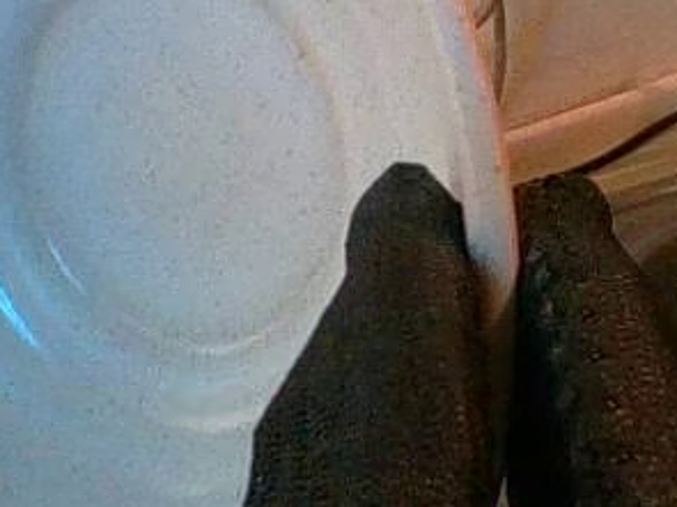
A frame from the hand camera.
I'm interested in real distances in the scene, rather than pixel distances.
distance from the point at (175, 480) to the point at (92, 30) is roughly 7.4 centimetres
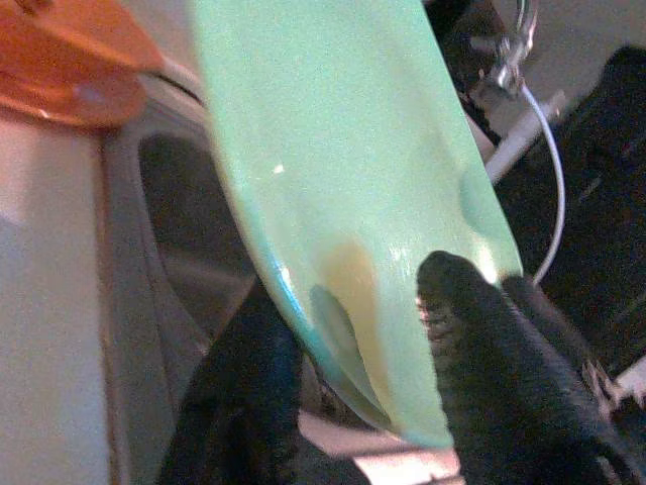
distance from the point at (352, 213) to the point at (229, 329) is roughly 7.6 centimetres
